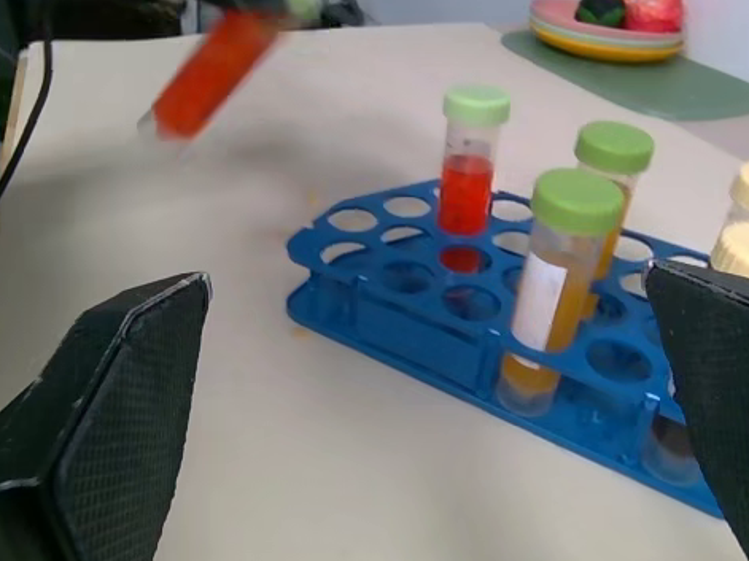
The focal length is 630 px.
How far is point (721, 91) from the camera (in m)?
0.703
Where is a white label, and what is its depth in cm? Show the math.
Location: (541, 286)
Edge pixels: (519, 296), (556, 307)
Span in the image = √((556 − 519)² + (307 − 296)²) = 39 px
Actual span ≈ 1.5 cm
Depth = focal length × actual span ÷ span in the image = 630 × 1.5 ÷ 39 = 24.2 cm
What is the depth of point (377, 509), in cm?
25.5
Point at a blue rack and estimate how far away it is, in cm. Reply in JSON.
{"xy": [377, 294], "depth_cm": 30.5}
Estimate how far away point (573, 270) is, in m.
0.236
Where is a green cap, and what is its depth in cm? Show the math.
Location: (614, 148)
Edge pixels: (578, 140), (651, 155)
Span in the image = √((651 − 578)² + (155 − 140)²) = 75 px
Actual span ≈ 3.2 cm
Depth = focal length × actual span ÷ span in the image = 630 × 3.2 ÷ 75 = 26.9 cm
